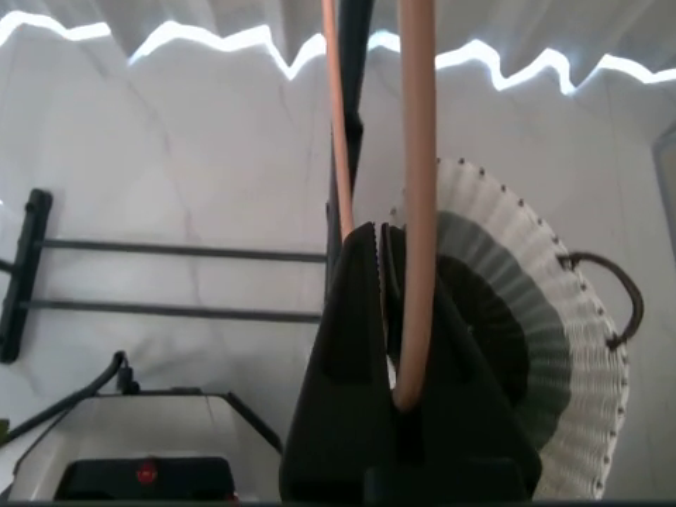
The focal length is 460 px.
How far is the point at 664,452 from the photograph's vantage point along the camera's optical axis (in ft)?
3.322

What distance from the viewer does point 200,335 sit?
3.409 feet

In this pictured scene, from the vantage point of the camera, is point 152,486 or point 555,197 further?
point 555,197

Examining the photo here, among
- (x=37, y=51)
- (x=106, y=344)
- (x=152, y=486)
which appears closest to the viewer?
(x=152, y=486)

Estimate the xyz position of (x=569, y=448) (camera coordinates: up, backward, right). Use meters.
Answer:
(-0.287, -0.661, 0.341)

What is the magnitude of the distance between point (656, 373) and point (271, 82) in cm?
118.7

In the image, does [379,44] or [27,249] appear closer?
[27,249]

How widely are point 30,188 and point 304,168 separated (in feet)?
2.211

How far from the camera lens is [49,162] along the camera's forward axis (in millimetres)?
1123

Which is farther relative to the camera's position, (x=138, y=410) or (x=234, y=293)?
(x=234, y=293)

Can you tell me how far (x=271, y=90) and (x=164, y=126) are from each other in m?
0.287

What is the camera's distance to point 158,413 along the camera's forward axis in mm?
757

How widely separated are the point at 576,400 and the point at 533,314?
6.84 inches

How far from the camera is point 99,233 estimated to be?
1.086 metres

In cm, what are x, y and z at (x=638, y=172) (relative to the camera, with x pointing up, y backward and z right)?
(21.3, -117.9, 79.1)

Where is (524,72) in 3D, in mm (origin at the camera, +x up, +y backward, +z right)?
(492, -1225, 507)

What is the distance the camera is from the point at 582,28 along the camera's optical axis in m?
1.089

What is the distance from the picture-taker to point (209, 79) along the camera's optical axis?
1.186m

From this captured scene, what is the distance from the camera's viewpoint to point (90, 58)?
118.7 cm

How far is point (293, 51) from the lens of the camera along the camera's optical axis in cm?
117.3

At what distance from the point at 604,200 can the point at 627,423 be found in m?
0.541

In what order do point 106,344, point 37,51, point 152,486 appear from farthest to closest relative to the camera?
point 37,51, point 106,344, point 152,486

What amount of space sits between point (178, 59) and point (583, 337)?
1.140 m
